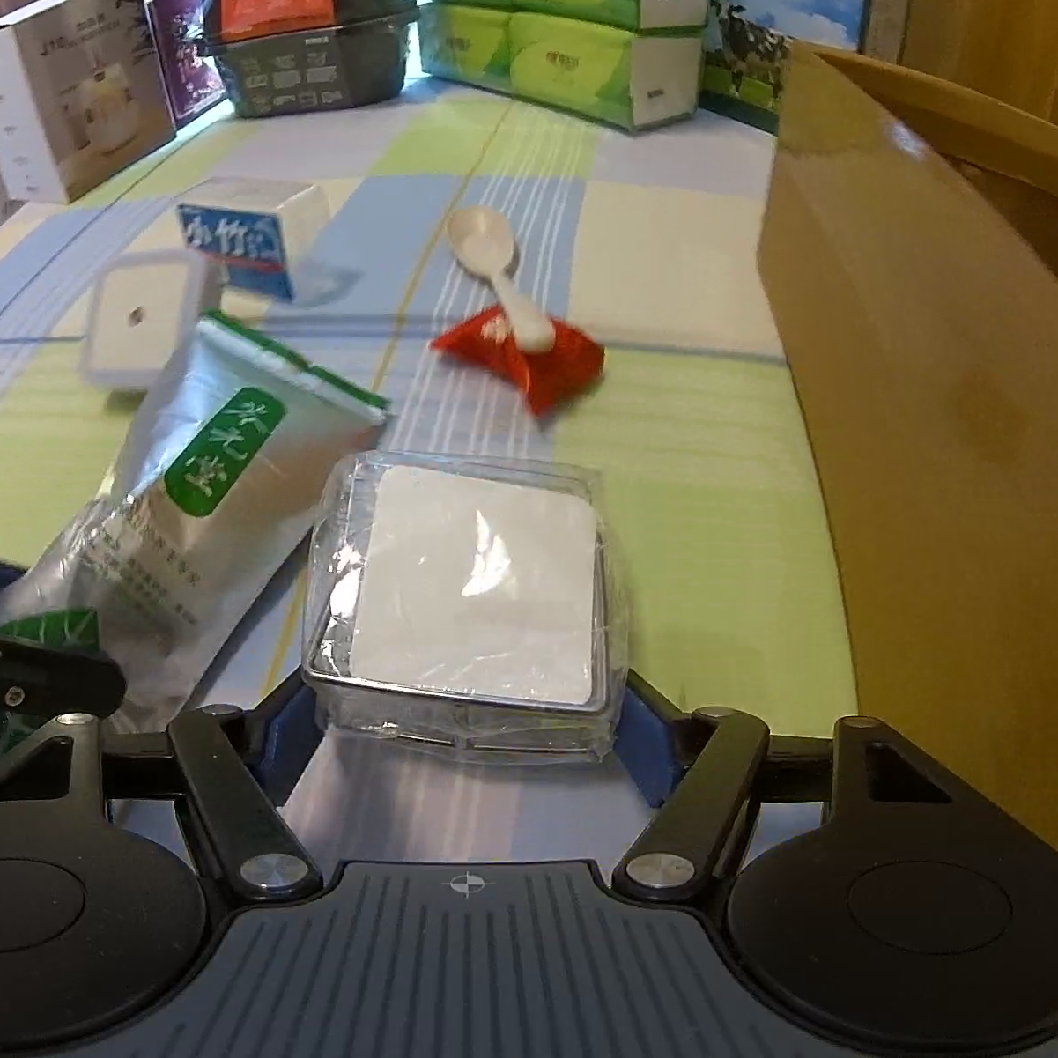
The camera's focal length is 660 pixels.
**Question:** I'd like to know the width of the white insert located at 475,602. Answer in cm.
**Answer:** 5 cm.

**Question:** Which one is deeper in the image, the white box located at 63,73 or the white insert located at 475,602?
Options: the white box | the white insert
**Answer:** the white box

